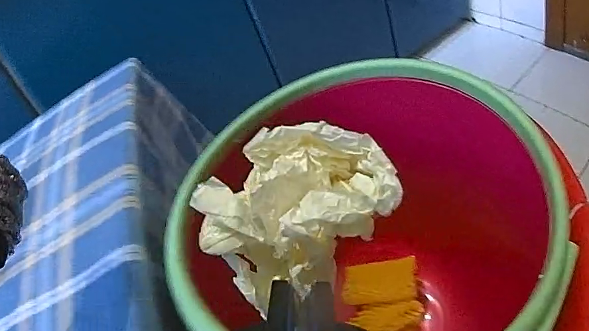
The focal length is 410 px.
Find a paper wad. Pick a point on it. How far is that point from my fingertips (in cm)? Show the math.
Where the fingertips would meet: pixel (302, 300), depth ≈ 12.9 cm
Paper wad: pixel (319, 182), depth ≈ 12.3 cm
Forward = object depth − fingertip depth = 12.3 − 12.9 = -0.6 cm
Right of the fingertips ≈ 0.5 cm
Down from the fingertips ≈ -3.8 cm
Total distance = √(forward² + right² + down²) = √((-0.6)² + 0.5² + (-3.8)²) = 3.9 cm
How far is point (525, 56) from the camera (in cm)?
106.3
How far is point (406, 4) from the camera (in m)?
1.044
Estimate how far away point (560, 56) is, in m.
1.018
